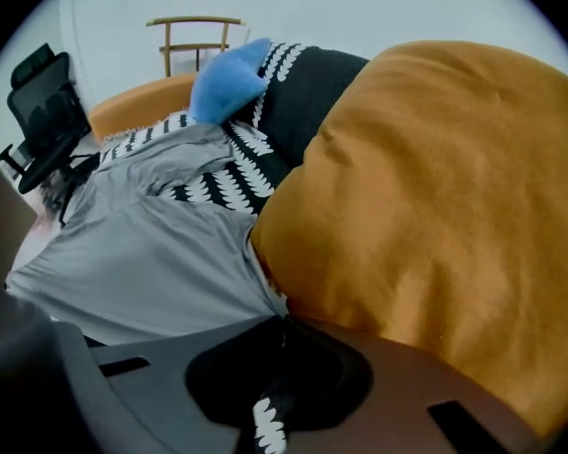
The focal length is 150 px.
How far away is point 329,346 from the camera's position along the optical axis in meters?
0.060

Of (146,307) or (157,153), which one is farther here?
(157,153)

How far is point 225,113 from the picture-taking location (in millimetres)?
361

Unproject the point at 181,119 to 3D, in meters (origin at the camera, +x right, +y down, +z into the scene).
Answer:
(-0.325, -0.352, 0.387)

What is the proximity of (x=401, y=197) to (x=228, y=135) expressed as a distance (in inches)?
17.74

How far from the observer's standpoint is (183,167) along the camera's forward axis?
11.49 inches

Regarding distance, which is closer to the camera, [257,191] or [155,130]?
[257,191]

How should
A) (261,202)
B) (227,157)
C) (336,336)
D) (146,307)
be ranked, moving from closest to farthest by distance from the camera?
(336,336)
(146,307)
(261,202)
(227,157)

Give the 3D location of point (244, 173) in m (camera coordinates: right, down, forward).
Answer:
(-0.082, -0.111, 0.305)

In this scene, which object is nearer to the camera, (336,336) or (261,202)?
(336,336)

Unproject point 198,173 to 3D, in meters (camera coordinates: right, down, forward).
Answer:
(-0.176, -0.113, 0.289)

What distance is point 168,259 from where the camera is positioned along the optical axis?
163 mm

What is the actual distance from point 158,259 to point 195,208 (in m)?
0.089

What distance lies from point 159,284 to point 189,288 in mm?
43

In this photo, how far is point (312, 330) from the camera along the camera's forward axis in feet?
0.262

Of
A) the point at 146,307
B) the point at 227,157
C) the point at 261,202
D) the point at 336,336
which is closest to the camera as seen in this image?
the point at 336,336

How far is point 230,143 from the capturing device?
0.364 metres

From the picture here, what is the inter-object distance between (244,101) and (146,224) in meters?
0.387

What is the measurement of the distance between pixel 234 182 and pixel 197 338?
0.906 feet

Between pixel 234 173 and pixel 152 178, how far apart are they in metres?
0.182

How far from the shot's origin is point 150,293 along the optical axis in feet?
0.471

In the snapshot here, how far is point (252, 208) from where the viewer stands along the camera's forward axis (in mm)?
255

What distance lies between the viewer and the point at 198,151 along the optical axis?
12.85 inches
